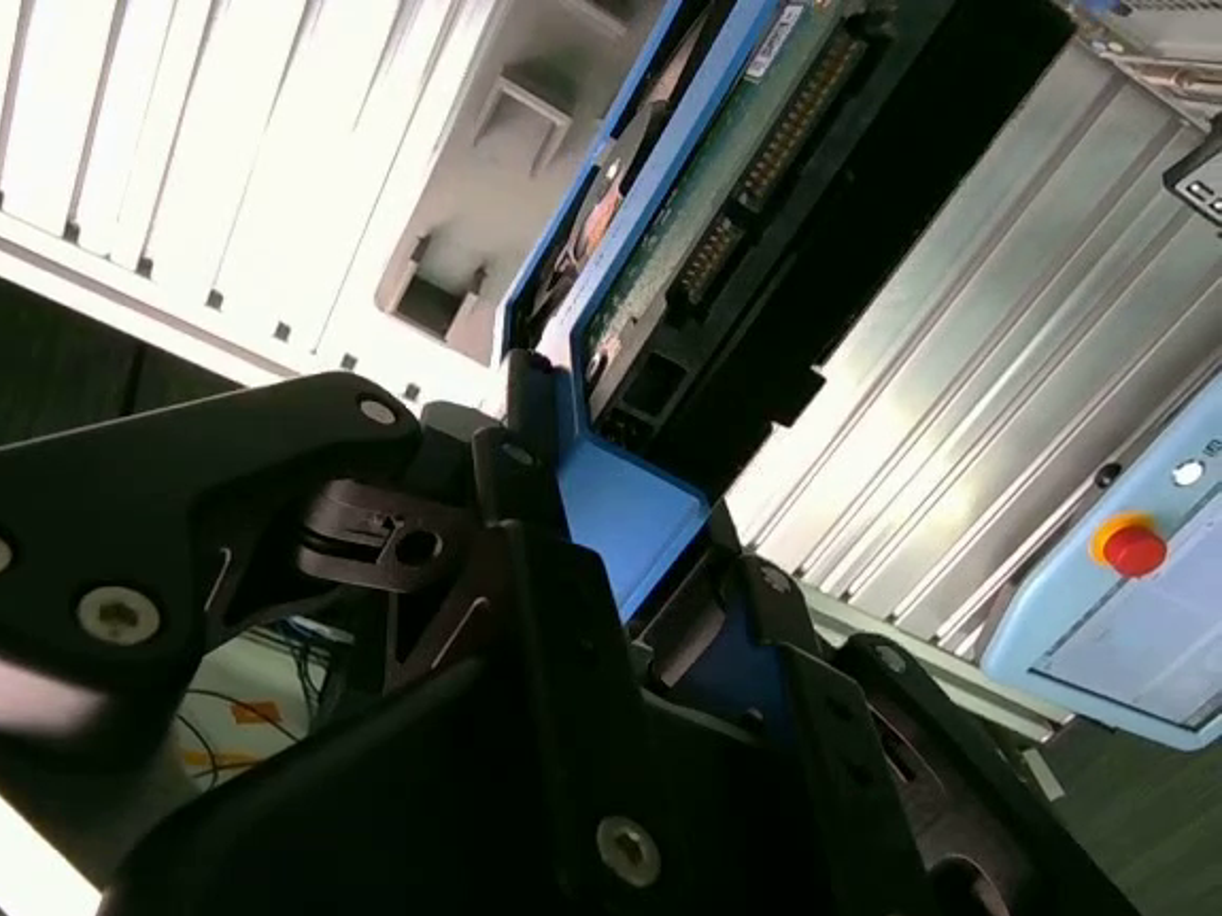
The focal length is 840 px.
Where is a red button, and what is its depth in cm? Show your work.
Position in the image: (1135, 549)
Opposite edges: (1109, 566), (1152, 523)
Span in pixels = √((1152 − 1109)² + (566 − 523)²) = 61 px
True span ≈ 3.4 cm
Depth = focal length × true span / span in pixels = 840 × 3.4 / 61 = 46.8 cm
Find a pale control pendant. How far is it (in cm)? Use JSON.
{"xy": [1138, 625], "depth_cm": 53.3}
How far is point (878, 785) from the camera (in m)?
0.090
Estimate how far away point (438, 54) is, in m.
0.402
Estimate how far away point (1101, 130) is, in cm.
41.6
